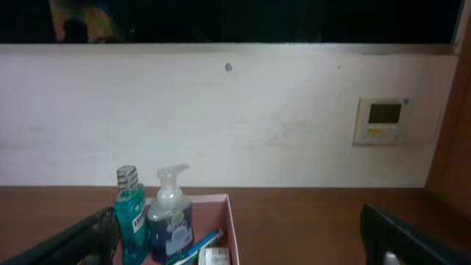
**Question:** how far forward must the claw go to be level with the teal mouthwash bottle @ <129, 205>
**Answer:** I'd say 225 mm.

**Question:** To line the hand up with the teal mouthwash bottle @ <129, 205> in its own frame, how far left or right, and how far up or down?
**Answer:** Move the gripper 167 mm left and 194 mm down.

